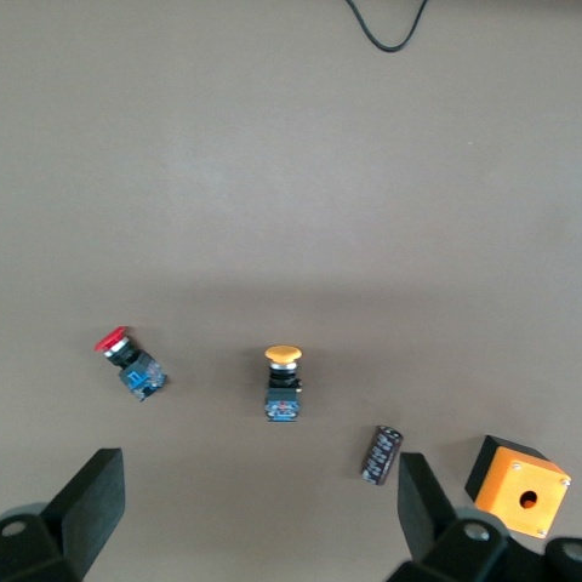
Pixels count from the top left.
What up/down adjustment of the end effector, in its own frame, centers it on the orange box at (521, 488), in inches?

down by 7.4

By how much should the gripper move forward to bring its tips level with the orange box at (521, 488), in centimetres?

31.5

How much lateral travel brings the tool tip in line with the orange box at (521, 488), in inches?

right by 10.1

